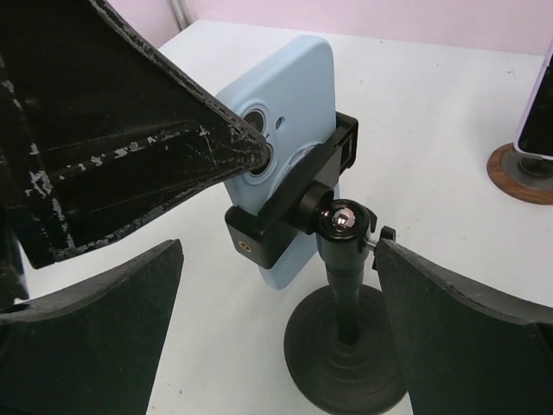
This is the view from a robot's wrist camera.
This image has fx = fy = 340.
### which direction in depth does the phone at pixel 285,97 travel to get to the black clamp stand at pixel 342,360: farther from the camera or closer to it?
A: farther
B: closer
A: farther

### Up or down: where is the phone at pixel 285,97 in the image relative to the black clamp stand at pixel 342,360?
A: down
B: up
B: up

### To line up with the black clamp stand at pixel 342,360, should the gripper sidestep left or right?
A: left
B: right
B: right

